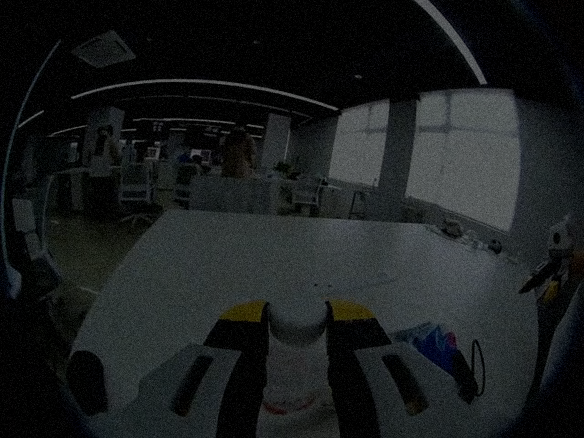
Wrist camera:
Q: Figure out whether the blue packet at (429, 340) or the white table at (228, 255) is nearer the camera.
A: blue packet
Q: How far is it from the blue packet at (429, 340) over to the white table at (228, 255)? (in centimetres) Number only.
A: 49.8
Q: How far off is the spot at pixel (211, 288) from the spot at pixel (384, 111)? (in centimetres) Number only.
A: 391.3
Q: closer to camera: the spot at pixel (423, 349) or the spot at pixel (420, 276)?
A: spot at pixel (423, 349)
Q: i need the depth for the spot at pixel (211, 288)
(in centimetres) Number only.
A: 34.0
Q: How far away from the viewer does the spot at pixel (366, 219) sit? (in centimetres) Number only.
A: 148.1
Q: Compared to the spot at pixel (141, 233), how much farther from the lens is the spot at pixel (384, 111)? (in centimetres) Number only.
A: 111.9
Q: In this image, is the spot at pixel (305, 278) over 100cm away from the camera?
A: No
